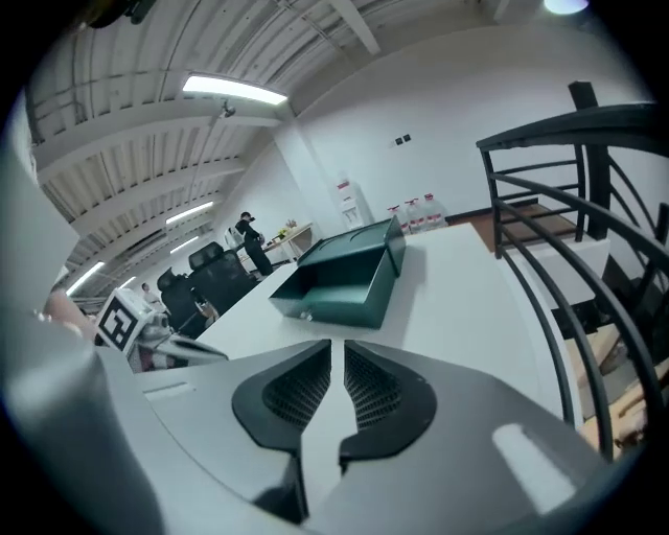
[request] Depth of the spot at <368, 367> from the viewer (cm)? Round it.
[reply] It's roughly 8cm from the lens.
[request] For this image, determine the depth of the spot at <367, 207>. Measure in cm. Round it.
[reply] Roughly 249cm from the viewpoint.
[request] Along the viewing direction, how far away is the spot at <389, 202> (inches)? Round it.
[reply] Looks like 91in.
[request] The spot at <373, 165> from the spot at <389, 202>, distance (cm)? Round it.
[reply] Approximately 61cm.
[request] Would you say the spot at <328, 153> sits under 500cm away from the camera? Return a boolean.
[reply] true
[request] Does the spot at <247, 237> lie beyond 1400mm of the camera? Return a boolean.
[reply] true
